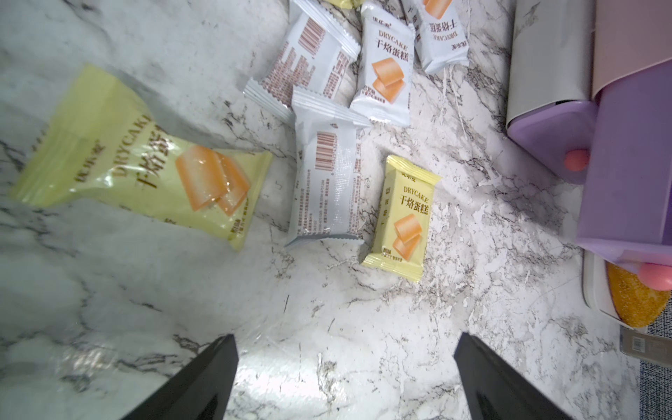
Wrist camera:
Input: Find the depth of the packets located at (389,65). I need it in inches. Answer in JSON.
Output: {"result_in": 6.9}
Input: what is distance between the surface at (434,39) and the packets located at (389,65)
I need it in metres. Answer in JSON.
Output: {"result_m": 0.060}
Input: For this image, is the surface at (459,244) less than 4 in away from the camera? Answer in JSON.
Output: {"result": false}
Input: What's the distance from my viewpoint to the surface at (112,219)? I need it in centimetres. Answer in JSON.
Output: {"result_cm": 10.7}
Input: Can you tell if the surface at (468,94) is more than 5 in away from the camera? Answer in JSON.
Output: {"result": true}
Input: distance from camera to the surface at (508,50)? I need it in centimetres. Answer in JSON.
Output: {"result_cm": 29.5}
